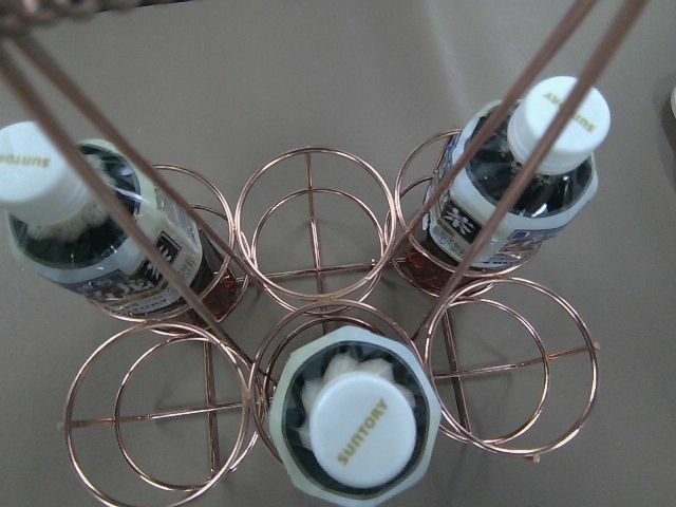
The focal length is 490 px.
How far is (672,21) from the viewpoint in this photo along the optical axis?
1.473 feet

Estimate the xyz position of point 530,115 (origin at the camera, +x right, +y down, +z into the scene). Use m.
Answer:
(0.068, -0.050, 0.174)

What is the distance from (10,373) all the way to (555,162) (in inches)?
14.60

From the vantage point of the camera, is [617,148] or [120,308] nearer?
[120,308]

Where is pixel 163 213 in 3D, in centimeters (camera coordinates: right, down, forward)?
(-7.2, -1.7, 20.2)

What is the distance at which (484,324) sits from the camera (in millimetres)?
364

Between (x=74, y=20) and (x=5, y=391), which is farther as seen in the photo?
(x=74, y=20)

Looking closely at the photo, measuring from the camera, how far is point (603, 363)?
35.8 cm

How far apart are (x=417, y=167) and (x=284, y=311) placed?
157mm

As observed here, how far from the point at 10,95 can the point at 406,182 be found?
338 millimetres

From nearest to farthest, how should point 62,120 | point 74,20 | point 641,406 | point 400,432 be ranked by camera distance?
point 400,432 < point 641,406 < point 62,120 < point 74,20

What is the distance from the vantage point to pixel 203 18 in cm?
43.5

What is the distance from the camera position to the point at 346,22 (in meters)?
0.438

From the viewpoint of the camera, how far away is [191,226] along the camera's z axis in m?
0.236

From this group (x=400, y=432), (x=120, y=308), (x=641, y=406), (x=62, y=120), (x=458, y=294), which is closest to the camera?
(x=400, y=432)

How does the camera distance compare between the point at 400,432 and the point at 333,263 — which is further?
the point at 333,263

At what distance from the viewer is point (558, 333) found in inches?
14.31

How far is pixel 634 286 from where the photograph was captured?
375 millimetres

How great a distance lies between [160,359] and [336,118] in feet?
0.768

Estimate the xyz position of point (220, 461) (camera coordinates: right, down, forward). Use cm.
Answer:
(-8.0, 13.9, 33.3)

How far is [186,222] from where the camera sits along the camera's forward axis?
0.230 metres

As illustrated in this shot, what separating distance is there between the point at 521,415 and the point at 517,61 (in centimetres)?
29.7

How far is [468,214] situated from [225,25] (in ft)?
1.067
